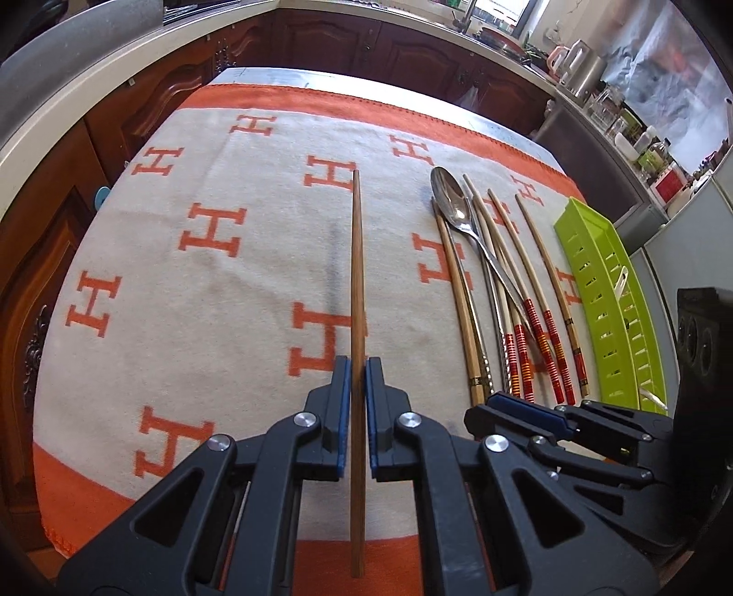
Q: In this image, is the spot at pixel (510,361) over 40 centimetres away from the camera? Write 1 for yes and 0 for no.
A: 0
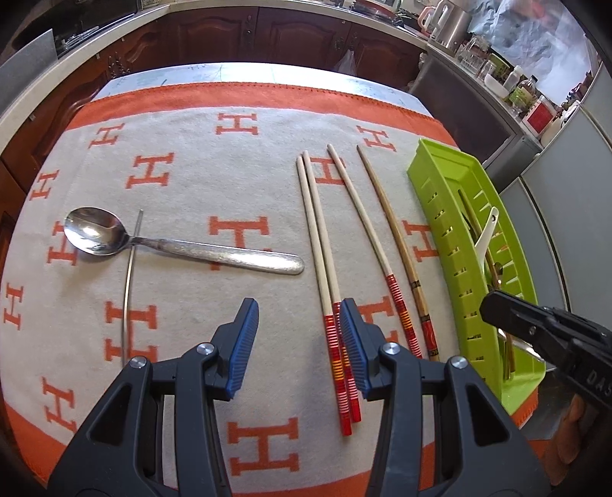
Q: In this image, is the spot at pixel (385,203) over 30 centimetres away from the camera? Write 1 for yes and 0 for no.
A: 0
